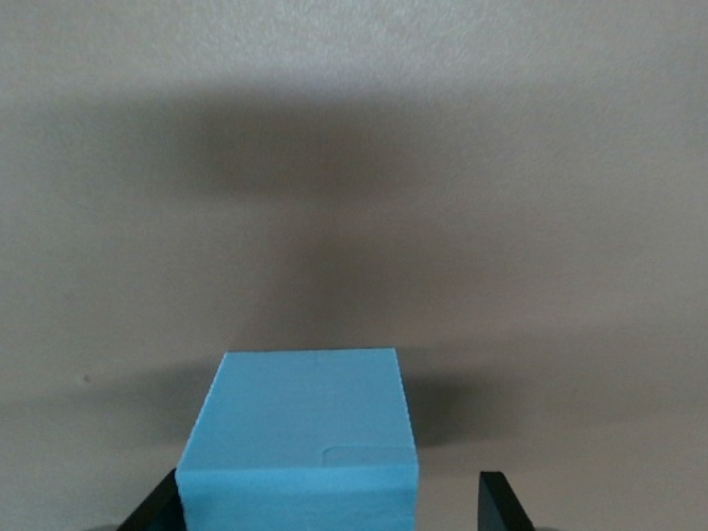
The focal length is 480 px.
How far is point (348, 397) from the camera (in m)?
0.15
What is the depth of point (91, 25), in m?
0.13
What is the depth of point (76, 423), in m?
0.18
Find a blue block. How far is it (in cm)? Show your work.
Pixel: (296, 476)
Endpoints: (177, 469), (417, 469)
Span in the image = 417 - 177 = 240 px
Actual span ~ 6.0 cm
Distance = focal length * actual span / span in the image = 480 * 6.0 / 240 = 12.0 cm
